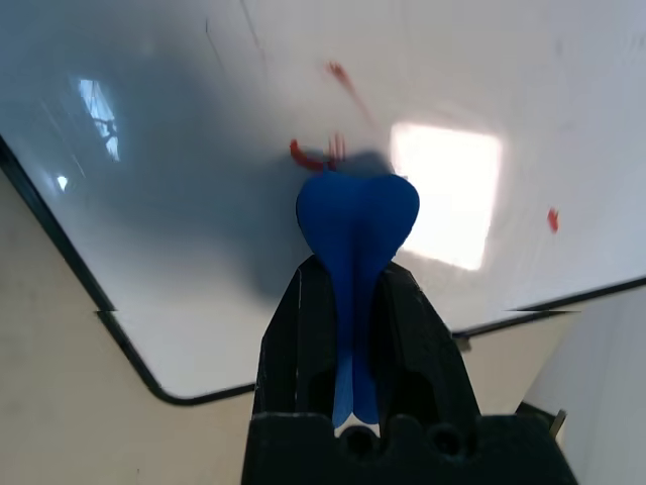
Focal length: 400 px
<question>depth of the spot at pixel (x=631, y=152) relative to the spot at pixel (x=126, y=93), how much more
(Unit: cm) Number only.</question>
<answer>2.3</answer>
<question>depth of the spot at pixel (x=207, y=400) relative to the spot at pixel (x=159, y=230), how much more
(Unit: cm) Number only.</question>
<answer>3.5</answer>
<question>Camera distance of the spot at pixel (x=230, y=201) (cm)? Number only.</question>
<answer>11.4</answer>
<question>What depth does the camera see the spot at pixel (x=458, y=235) at (cm)? Number only.</question>
<answer>13.0</answer>
<question>How far from the spot at pixel (x=458, y=235) is the spot at pixel (x=230, y=201) (cm)? Number only.</question>
<answer>7.3</answer>
<question>what is distance of the spot at pixel (x=123, y=414) to the camera
(Unit: cm) Number only.</question>
<answer>13.0</answer>
